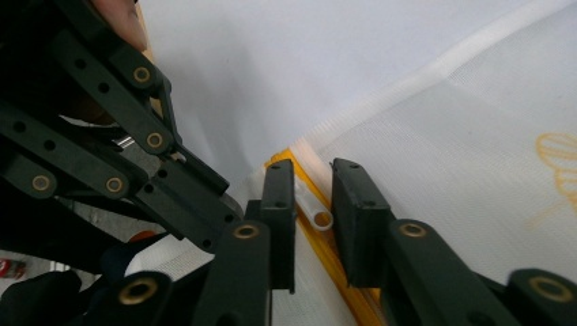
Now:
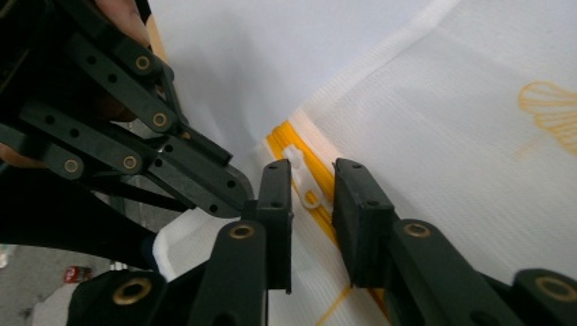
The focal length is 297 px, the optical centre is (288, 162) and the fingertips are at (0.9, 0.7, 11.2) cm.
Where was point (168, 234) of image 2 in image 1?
[143, 259]
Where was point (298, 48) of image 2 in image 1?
[303, 72]
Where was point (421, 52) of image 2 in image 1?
[431, 98]
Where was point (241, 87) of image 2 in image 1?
[237, 104]
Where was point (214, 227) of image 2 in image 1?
[195, 257]
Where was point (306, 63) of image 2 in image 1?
[311, 89]
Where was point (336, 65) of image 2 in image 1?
[343, 98]
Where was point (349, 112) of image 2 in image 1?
[355, 146]
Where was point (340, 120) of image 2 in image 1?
[345, 153]
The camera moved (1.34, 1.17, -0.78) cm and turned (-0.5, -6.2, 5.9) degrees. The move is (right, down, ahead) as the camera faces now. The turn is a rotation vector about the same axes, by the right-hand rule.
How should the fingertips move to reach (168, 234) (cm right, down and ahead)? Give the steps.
Match in image 1: (143, 259)
Lens distortion: small
Without the rotation = (143, 259) rotated by (0.5, 6.2, -5.9) degrees = (191, 264)
Disparity in y = 264 - 234 = 30 px
Pixels from centre = 264 - 162 = 102 px
Depth = (focal length × move down - pixels from centre × move ahead) / disparity = (297 × 1.17 - 102 × (-0.78)) / 30 = (347.49 - (-79.56)) / 30 = 427.05 / 30 = 14.2 cm
Right of the camera = (x - centre x) × depth / focal length = (168 - 288) × 14.2 / 297 = -5.7 cm
Down from the camera = (y - centre y) × depth / focal length = (234 - 162) × 14.2 / 297 = 3.4 cm
From the fingertips = (right, down, depth) - fingertips = (-5.7, 3.4, 14.2) - (0.9, 0.7, 11.2) = (-6.6, 2.7, 3.0) cm
If I closed now, would that point be between the fingertips? no
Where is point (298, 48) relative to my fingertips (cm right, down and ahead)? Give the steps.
Match in image 1: (303, 72)
Lens distortion: small
Without the rotation = (303, 72) rotated by (0.5, 6.2, -5.9) degrees = (326, 66)
Disparity in x = 326 - 298 = 28 px
Pixels from centre = 326 - 288 = 38 px
Depth = (focal length × move right - pixels from centre × move ahead) / disparity = (297 × 1.34 - 38 × (-0.78)) / 28 = (397.98 - (-29.64)) / 28 = 427.62 / 28 = 15.3 cm
Right of the camera = (x - centre x) × depth / focal length = (298 - 288) × 15.3 / 297 = 0.5 cm
Down from the camera = (y - centre y) × depth / focal length = (48 - 162) × 15.3 / 297 = -5.9 cm
From the fingertips = (right, down, depth) - fingertips = (0.5, -5.9, 15.3) - (0.9, 0.7, 11.2) = (-0.4, -6.6, 4.1) cm
If I closed now, would that point be between the fingertips? no
